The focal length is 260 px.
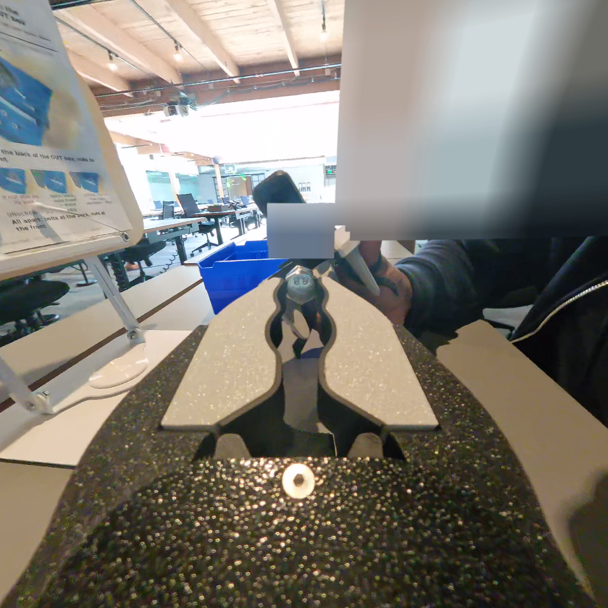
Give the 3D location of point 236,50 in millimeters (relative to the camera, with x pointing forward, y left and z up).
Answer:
(4674, 1204, 4515)

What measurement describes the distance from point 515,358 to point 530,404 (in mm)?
80

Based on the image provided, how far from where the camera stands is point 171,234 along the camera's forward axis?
8.931 ft

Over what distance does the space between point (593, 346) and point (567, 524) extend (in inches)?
7.06

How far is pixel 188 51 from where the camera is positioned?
14.888 ft

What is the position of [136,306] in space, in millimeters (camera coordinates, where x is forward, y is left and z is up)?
(547, 353, -6)

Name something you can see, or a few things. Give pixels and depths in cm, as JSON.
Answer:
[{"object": "bolt", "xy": [298, 288], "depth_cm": 13.4}, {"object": "table", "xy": [517, 397], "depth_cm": 25.9}]

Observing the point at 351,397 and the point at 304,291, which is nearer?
the point at 351,397

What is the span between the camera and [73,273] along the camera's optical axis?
4018 mm

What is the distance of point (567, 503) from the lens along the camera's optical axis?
172 millimetres

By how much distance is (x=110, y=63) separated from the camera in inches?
179.34

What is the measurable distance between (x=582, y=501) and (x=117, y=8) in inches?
232.07

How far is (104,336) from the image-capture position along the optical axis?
42.7 cm

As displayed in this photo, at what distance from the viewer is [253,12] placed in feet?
12.44

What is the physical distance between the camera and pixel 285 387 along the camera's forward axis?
289 millimetres

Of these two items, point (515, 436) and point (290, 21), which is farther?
point (290, 21)

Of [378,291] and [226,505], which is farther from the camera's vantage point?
[378,291]

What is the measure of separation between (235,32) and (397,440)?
611.9cm
